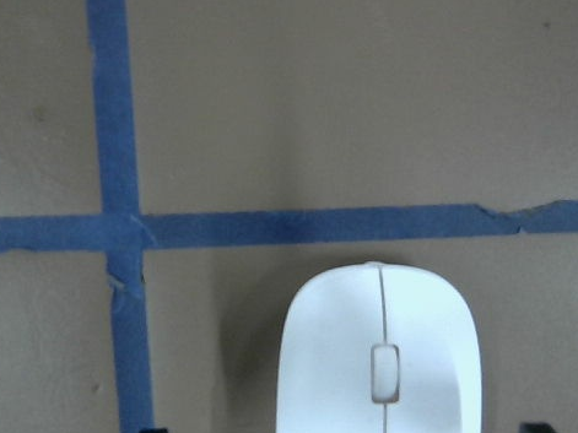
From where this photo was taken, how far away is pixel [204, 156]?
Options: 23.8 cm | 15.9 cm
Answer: 15.9 cm
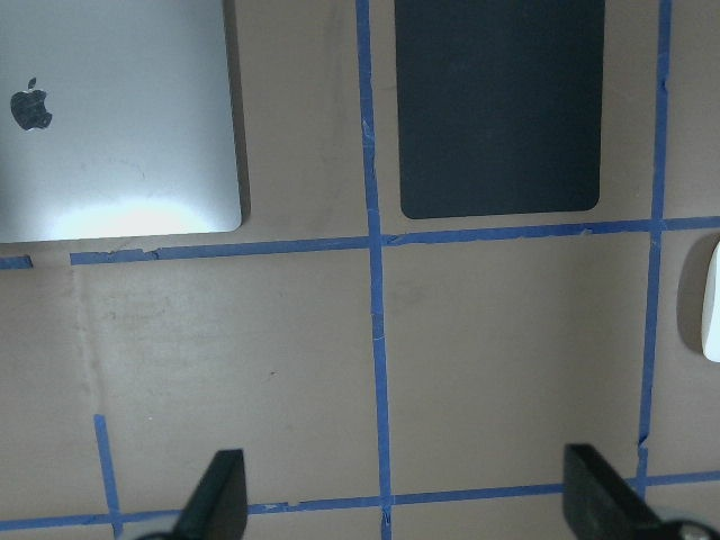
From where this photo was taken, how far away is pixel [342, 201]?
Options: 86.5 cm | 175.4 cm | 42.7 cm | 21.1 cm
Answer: 42.7 cm
